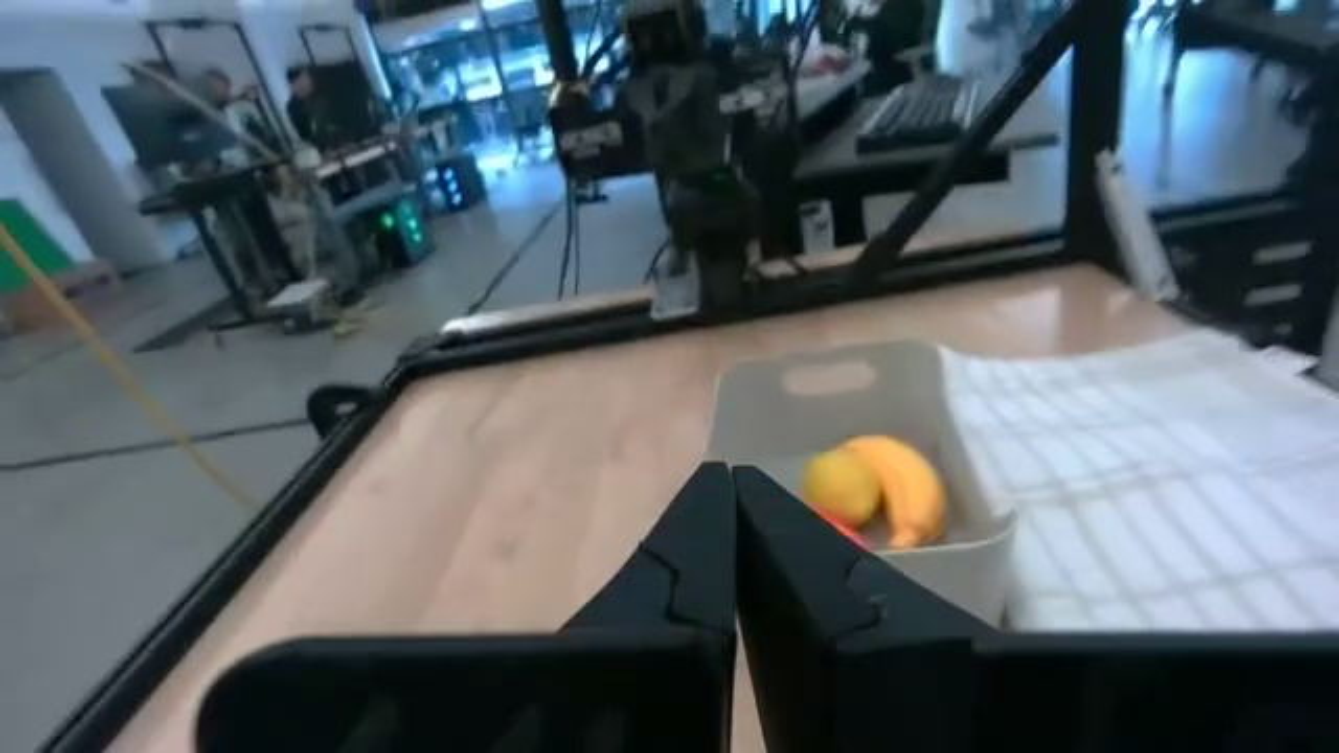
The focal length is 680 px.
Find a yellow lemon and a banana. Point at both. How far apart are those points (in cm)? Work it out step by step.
Yellow lemon: at (840, 477), depth: about 37.5 cm
Banana: at (909, 477), depth: about 37.2 cm
Gap in the image plane: about 3.7 cm
Depth gap = 37.5 - 37.2 = 0.3 cm
Total distance = sqrt(gap in the image plane^2 + depth gap^2) = sqrt(3.7^2 + 0.3^2) = 3.7 cm
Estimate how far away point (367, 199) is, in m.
4.416
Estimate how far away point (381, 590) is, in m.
0.437
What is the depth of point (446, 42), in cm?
444.8
